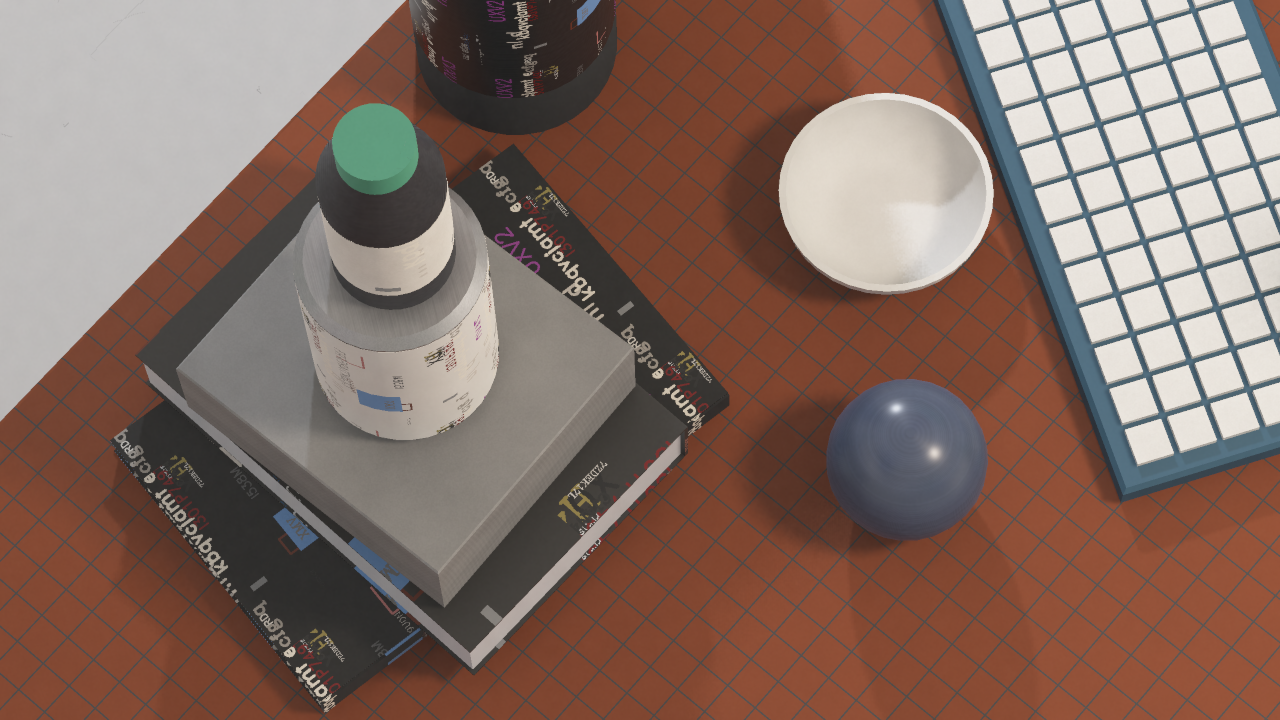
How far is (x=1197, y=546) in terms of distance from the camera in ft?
5.968

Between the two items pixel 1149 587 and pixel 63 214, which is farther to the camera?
pixel 63 214

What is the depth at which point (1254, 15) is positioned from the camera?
6.192ft

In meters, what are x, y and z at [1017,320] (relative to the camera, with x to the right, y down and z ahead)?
(0.161, -0.017, 1.855)

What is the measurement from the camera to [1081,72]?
187.9 cm

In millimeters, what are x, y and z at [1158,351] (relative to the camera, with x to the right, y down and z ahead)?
(218, -4, 1831)

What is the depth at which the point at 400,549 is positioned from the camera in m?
1.732

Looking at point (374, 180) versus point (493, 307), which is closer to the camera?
point (374, 180)

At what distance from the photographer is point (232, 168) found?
253.7 centimetres

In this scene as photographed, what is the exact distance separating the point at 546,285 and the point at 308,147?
0.175 m

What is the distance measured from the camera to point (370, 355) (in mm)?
1645

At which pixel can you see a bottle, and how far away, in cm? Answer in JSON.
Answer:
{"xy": [385, 208], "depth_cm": 156.3}

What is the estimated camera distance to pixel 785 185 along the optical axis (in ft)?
6.054

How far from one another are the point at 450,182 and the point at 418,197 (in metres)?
0.313

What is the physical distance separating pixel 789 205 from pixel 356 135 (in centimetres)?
34.2

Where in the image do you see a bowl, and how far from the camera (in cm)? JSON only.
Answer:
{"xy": [886, 193], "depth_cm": 187.1}

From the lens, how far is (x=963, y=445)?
1774 mm

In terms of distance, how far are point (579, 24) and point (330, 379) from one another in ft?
0.672

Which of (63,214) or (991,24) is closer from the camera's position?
(991,24)
